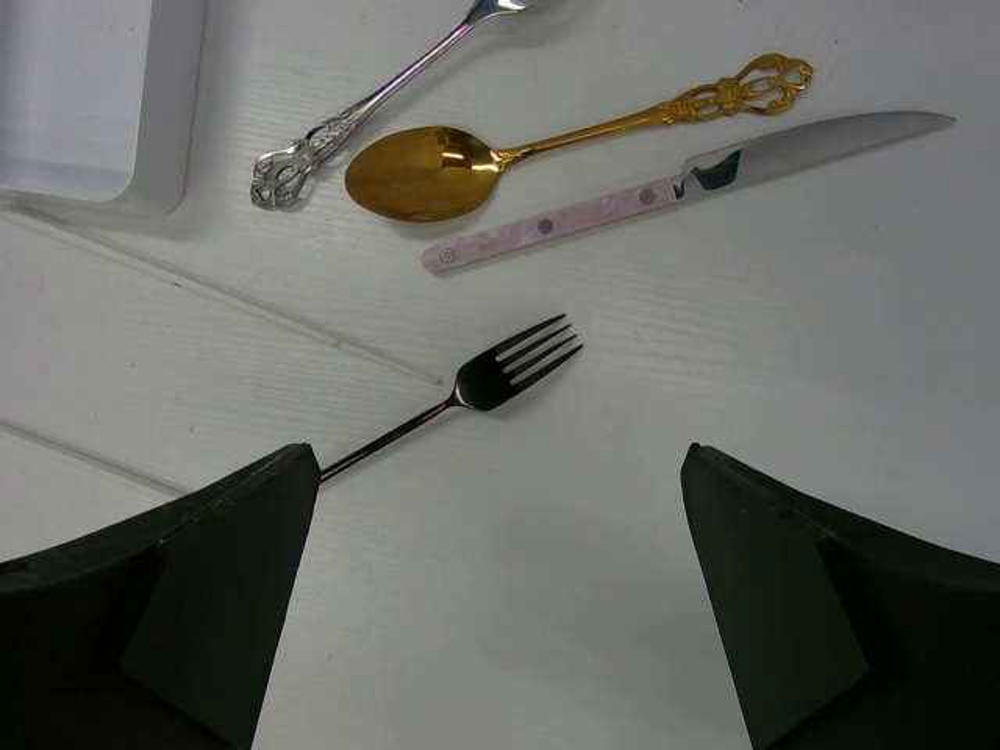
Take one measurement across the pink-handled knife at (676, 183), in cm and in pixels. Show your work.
Actual size ≈ 22.5 cm
Edge pixels: (423, 257), (921, 112)
Apparent size = √((921 − 423)² + (257 − 112)²) = 519 px
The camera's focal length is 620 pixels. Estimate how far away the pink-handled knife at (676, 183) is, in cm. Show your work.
Distance = focal length × actual size ÷ apparent size = 620 × 22.5 ÷ 519 = 26.9 cm
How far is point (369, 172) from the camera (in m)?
0.258
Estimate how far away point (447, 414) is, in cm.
28.8
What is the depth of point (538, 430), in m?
0.284
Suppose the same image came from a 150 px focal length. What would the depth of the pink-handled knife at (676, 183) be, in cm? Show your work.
Distance = focal length × actual size ÷ apparent size = 150 × 22.5 ÷ 519 = 6.5 cm
